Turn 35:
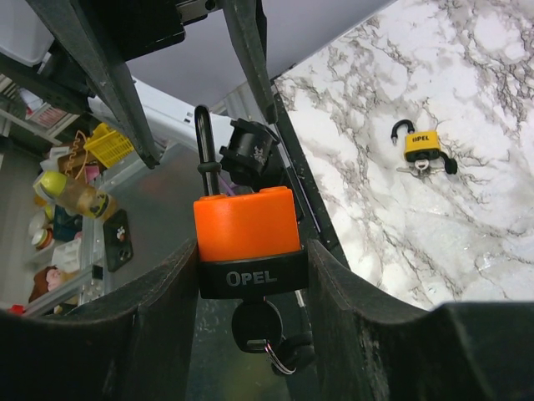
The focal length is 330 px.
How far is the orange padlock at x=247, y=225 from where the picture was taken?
Depth: 13.0 cm.
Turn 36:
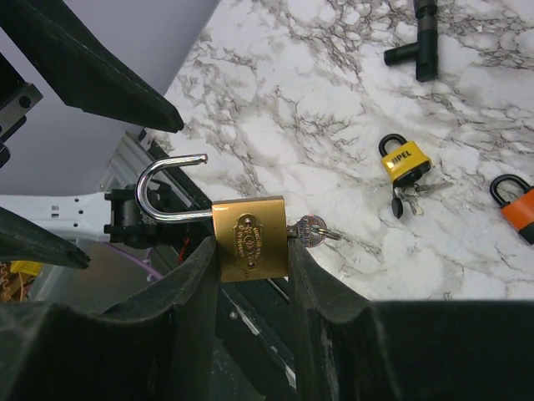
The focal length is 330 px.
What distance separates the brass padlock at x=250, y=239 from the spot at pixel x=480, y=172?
That's roughly 33.4 cm.
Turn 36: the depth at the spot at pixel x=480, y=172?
Maybe 36.1 cm.
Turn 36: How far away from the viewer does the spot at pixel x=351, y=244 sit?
42.5 cm from the camera.
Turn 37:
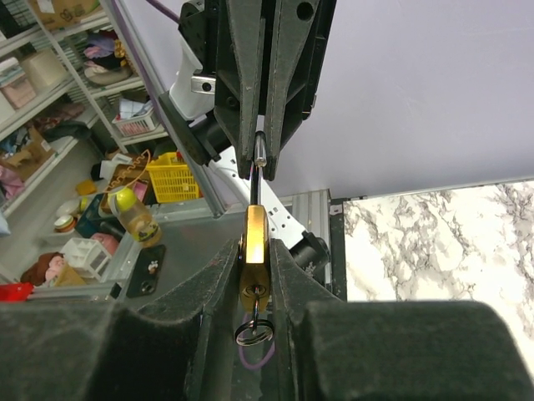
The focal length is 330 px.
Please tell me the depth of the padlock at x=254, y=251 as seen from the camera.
It's 12.3 cm away.
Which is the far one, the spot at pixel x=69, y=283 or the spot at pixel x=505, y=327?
The farther one is the spot at pixel x=69, y=283.
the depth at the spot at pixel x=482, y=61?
Estimated at 59.6 cm.
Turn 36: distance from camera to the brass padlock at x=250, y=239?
I'd estimate 13.9 cm.
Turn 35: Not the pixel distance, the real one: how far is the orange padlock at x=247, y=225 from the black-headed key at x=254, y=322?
~4.3 cm
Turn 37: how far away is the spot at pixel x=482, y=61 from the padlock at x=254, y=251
My estimate is 67.9 cm.
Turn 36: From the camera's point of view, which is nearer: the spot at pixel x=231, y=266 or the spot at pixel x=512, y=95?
the spot at pixel x=231, y=266
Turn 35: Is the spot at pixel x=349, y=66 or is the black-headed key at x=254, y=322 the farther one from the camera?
The spot at pixel x=349, y=66 is deeper.
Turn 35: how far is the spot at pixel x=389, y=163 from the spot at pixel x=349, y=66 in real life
roughly 23.7 cm
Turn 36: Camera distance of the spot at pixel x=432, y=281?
Roughly 36.8 cm from the viewpoint.
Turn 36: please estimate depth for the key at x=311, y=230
14.6 cm from the camera.
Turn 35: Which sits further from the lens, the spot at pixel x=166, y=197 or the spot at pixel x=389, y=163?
The spot at pixel x=166, y=197, by depth.
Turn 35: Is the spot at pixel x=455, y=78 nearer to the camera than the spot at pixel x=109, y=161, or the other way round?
It looks like the spot at pixel x=455, y=78 is nearer.
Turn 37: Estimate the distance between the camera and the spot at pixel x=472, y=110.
The depth is 65.9 cm.
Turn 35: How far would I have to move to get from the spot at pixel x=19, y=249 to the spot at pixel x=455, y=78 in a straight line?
It's about 259.6 cm.
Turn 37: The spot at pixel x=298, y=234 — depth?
Looks like 54.9 cm.
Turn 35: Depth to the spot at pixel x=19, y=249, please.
214.8 cm, roughly.
